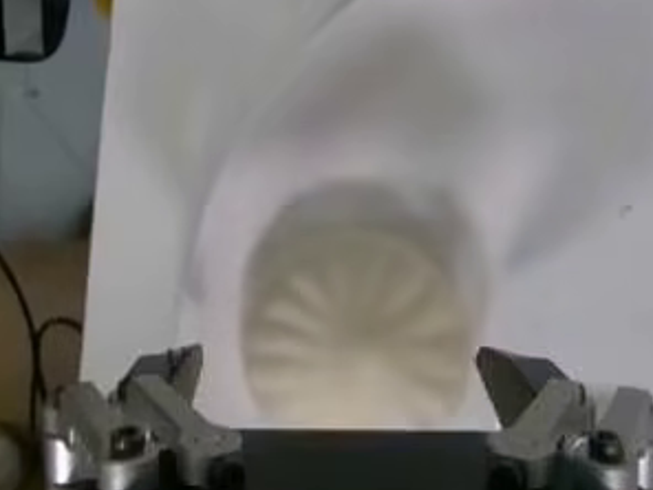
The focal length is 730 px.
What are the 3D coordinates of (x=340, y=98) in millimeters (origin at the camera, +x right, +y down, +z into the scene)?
(5, -50, 248)

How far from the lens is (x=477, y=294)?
10.42 inches

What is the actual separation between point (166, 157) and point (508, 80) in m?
0.13

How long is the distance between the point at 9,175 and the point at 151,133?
1.996 ft

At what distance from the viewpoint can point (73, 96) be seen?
787mm

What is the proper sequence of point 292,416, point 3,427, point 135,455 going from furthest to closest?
point 3,427
point 292,416
point 135,455

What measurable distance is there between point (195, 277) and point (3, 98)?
0.65 metres

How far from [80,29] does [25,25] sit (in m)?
0.06

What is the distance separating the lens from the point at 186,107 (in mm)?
274

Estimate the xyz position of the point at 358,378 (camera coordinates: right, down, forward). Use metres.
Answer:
(0.009, 0.039, 0.218)

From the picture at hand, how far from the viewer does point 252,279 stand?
0.817ft

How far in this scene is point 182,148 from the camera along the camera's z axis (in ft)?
0.90

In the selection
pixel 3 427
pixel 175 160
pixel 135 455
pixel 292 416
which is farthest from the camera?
pixel 3 427

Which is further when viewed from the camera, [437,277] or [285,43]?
[285,43]

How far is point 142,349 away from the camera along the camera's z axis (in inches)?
10.86

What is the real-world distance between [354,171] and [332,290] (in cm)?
5.1

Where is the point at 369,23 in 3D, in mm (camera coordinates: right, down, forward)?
(14, -75, 242)

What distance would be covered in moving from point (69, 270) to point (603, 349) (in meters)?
0.91

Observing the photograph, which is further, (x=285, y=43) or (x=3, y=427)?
(x=3, y=427)

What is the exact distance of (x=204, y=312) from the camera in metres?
0.25

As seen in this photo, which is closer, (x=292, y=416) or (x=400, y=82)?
(x=292, y=416)

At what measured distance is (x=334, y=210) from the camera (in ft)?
0.84

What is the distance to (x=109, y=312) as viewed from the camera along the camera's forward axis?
0.28m
